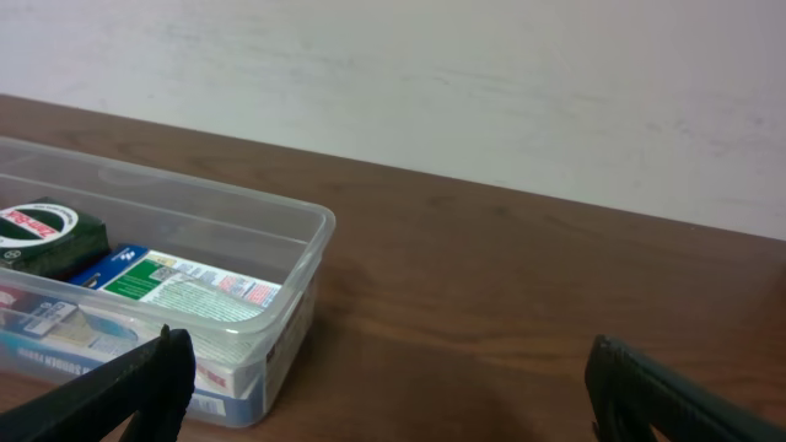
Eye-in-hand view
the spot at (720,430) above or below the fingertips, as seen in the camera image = below
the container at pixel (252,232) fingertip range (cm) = 24.4
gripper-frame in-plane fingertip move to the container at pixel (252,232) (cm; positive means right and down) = -10.9, 6.8
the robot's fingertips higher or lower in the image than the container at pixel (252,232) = lower
